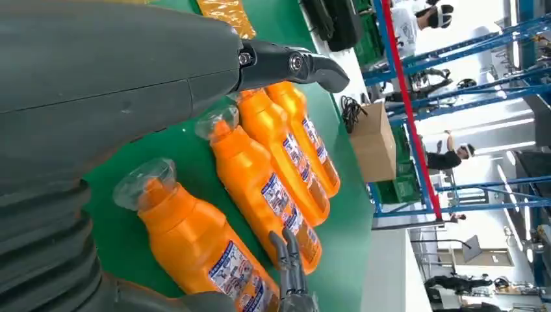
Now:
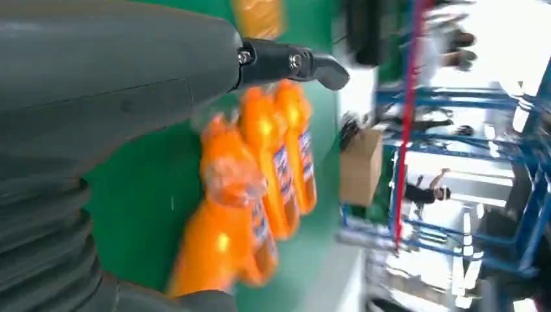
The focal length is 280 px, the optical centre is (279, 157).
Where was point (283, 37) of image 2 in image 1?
[258, 38]
